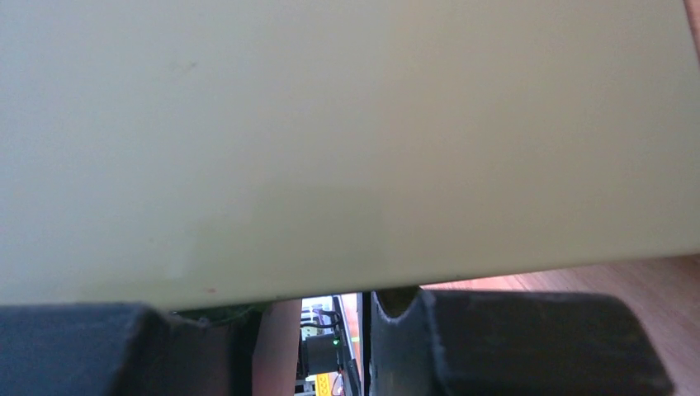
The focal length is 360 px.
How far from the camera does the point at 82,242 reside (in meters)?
0.068

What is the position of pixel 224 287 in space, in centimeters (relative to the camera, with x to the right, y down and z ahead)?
(-2.3, 1.7, 6.7)

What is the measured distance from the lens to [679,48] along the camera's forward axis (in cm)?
7.7

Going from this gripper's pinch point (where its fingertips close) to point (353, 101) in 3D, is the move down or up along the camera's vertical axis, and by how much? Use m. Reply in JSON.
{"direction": "up", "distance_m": 0.037}

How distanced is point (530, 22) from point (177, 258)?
0.089 meters

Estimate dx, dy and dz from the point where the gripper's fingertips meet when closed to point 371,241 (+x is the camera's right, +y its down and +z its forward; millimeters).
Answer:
(11, -9, -80)

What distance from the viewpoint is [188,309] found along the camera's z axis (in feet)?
0.217

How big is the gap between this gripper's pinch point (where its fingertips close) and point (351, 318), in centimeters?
47.3

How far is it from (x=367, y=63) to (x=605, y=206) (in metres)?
0.057

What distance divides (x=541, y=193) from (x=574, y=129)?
17 mm

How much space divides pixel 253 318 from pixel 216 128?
0.038 metres

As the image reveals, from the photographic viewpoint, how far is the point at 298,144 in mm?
71

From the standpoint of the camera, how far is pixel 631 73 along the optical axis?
7.7 cm

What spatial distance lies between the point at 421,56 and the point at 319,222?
0.041m

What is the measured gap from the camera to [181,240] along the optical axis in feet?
0.222

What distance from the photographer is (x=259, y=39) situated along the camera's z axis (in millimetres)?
73

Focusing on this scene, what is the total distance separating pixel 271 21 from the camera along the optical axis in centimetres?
7.3

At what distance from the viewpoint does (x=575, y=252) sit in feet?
0.230

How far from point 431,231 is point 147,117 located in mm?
62

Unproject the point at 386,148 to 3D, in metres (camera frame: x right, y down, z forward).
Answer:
(0.008, -0.010, 0.072)

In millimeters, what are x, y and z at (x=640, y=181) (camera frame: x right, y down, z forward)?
(62, -3, 73)

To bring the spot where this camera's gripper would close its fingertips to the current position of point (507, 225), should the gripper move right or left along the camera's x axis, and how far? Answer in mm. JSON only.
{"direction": "right", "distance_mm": 38}
